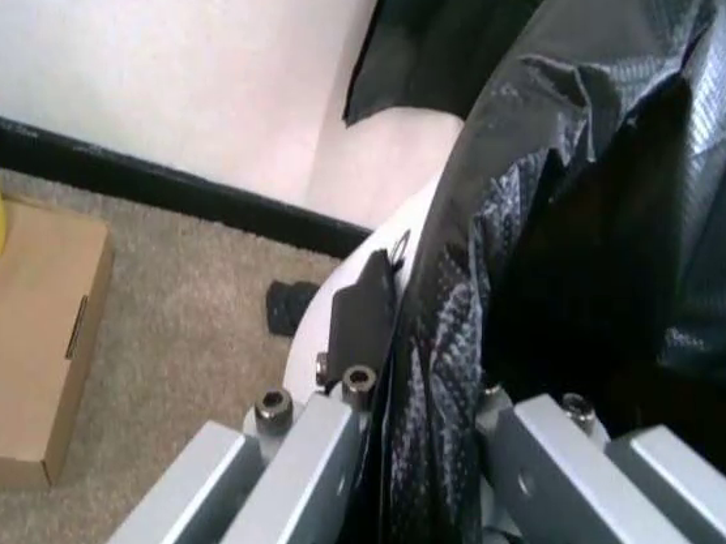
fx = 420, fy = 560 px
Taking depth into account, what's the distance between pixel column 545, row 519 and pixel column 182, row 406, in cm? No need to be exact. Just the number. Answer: 43
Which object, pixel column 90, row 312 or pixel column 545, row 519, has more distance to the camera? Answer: pixel column 90, row 312
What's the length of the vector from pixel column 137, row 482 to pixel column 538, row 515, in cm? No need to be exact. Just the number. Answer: 41
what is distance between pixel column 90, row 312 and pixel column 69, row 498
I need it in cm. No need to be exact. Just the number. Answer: 13
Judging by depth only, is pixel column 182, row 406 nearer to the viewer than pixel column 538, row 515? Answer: no
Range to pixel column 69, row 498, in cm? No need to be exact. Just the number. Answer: 36
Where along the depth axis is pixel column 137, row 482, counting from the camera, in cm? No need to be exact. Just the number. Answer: 39
